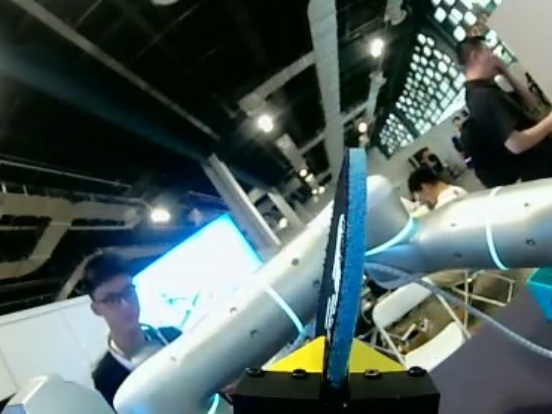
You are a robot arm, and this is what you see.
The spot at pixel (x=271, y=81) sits 6.11 meters from the camera.
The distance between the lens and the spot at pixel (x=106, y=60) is 3.94 meters.
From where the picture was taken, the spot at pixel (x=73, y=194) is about 5.38 meters away.
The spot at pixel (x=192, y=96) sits 5.60 meters from the camera.
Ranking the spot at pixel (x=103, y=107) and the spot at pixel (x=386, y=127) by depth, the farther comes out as the spot at pixel (x=386, y=127).
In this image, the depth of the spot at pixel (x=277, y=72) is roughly 6.01 meters.
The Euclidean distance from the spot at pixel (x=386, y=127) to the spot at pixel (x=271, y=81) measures 3.49 meters.
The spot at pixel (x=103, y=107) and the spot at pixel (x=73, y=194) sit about 1.98 meters from each other.
